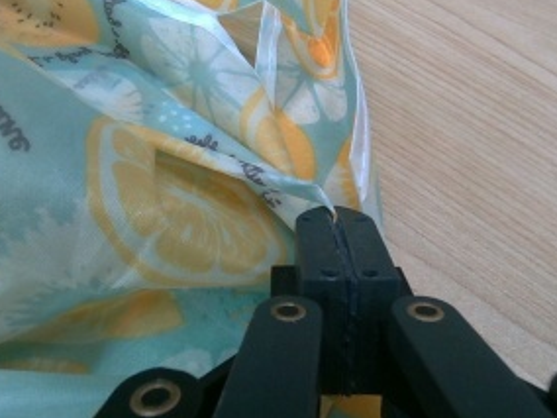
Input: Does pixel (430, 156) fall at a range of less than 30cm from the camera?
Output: Yes.
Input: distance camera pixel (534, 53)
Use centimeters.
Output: Roughly 14.4cm.
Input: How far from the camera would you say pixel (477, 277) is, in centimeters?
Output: Roughly 11.1cm.
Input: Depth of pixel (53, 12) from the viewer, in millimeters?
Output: Roughly 134mm.
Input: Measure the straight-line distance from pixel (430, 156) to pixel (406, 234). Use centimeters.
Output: Roughly 2.7cm.
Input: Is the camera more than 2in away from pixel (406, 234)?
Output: Yes.
